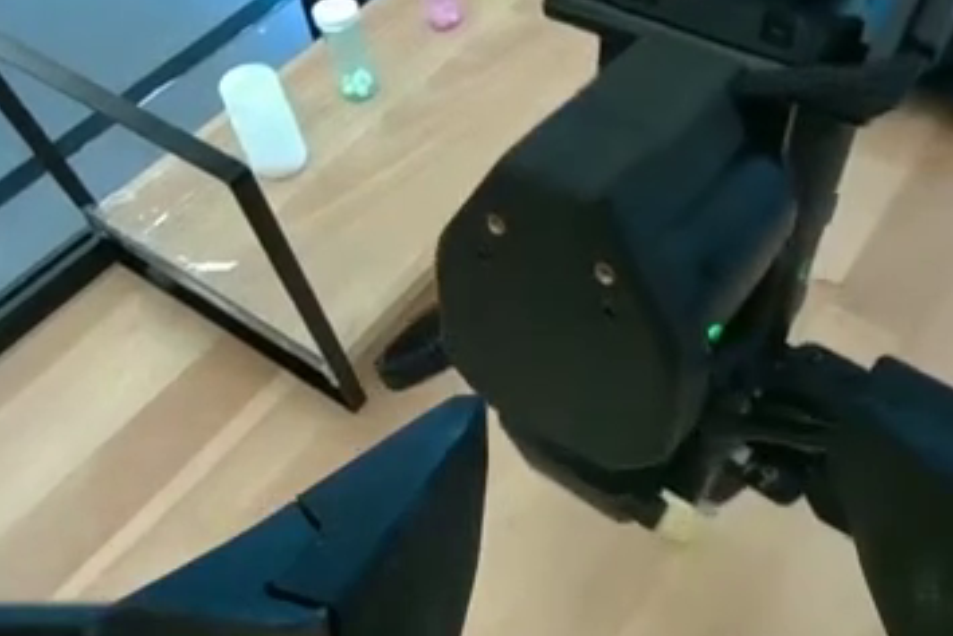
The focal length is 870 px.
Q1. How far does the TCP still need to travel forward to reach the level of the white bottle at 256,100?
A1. 388 mm forward.

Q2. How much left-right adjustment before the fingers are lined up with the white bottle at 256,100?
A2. Roughly 191 mm left.

